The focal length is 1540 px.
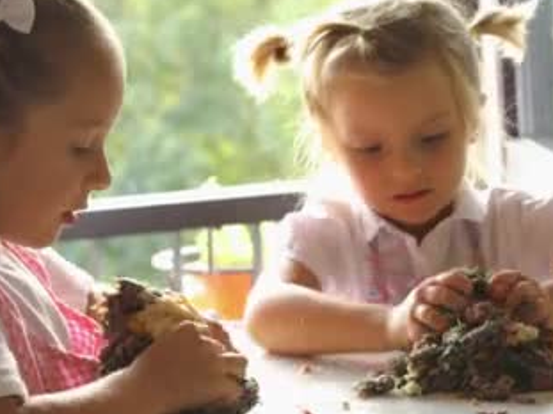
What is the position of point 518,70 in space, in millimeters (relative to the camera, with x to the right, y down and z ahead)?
(367, -208, 2330)

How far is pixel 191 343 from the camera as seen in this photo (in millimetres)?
1106

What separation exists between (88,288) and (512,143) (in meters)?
1.06

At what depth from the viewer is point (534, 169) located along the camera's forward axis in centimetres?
221

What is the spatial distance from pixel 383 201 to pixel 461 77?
15cm

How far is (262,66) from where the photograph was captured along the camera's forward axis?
1655 mm

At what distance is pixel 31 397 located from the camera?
3.63 feet

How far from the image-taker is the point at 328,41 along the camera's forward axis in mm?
1539

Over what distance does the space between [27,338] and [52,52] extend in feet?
0.74

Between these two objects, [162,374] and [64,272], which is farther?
[64,272]

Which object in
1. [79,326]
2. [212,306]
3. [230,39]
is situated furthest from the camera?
[230,39]

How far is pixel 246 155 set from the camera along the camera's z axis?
5312 millimetres

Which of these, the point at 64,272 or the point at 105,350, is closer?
the point at 105,350

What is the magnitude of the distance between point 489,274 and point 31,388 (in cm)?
39

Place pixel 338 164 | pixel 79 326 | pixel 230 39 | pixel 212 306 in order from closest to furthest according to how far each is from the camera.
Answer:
pixel 79 326
pixel 338 164
pixel 212 306
pixel 230 39

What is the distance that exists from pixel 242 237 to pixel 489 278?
1.41 m

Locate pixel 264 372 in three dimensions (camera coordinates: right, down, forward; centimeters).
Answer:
(-1, 14, 130)

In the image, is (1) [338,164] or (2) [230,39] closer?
(1) [338,164]

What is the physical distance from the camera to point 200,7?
207 inches

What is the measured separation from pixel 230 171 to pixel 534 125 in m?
3.06

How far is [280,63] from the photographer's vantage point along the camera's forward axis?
166cm

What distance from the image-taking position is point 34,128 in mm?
1166

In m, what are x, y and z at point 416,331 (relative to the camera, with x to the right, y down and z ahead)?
(0.11, 0.10, 1.24)
